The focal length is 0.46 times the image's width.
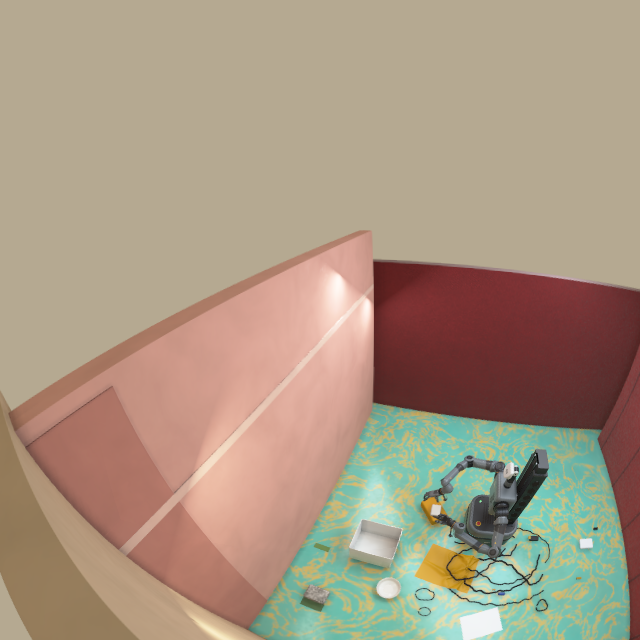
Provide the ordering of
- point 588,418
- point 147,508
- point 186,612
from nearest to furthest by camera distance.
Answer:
point 186,612
point 147,508
point 588,418

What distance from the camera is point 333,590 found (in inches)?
63.82

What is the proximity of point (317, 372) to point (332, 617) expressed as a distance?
1950 millimetres

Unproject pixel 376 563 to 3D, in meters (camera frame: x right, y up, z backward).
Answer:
(0.456, -1.965, -1.782)

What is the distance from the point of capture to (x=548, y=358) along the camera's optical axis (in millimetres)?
2564

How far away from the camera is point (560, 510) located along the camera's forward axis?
1766 mm

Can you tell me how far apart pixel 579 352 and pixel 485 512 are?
6.583 feet

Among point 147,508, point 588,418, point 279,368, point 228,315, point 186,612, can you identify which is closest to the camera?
point 186,612

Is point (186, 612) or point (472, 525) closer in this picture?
point (186, 612)

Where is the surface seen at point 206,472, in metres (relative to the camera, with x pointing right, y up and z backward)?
(-0.464, -0.623, -1.034)

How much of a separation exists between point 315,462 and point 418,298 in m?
1.940

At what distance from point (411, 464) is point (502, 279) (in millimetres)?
2134

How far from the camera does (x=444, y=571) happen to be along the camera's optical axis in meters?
1.616

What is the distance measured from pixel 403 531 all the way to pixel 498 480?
3.150 feet

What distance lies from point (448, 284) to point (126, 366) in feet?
9.354

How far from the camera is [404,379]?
3.470 meters

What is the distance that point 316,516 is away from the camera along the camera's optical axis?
2276mm

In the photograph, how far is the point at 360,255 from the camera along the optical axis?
2.537m

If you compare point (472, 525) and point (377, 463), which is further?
point (377, 463)

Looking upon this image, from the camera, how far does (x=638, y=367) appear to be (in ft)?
5.843

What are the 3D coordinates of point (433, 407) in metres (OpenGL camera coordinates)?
(1.441, -1.111, -3.445)

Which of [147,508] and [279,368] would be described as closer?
[147,508]

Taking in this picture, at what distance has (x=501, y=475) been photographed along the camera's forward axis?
1.755 metres
